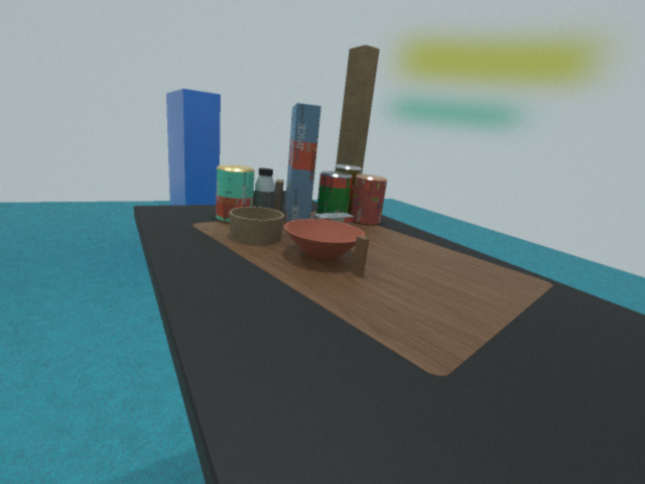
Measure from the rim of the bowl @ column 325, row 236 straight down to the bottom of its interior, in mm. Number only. 43
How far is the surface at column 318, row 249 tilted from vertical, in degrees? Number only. 41
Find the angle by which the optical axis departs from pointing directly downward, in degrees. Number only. 72
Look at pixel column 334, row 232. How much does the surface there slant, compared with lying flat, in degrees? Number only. 49
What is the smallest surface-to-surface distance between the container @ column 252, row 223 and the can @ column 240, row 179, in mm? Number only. 33
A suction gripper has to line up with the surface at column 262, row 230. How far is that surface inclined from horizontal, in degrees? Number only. 87
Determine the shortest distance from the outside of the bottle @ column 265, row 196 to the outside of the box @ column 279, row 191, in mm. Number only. 17
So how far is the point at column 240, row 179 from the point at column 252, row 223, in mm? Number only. 135
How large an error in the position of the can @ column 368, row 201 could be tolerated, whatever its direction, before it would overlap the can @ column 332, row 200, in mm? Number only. 10
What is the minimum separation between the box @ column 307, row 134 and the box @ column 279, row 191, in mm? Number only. 9
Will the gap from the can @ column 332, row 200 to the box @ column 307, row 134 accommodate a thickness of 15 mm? yes
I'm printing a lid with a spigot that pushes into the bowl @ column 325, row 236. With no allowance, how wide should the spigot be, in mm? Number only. 125
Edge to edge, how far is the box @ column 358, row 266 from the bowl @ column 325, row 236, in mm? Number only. 9
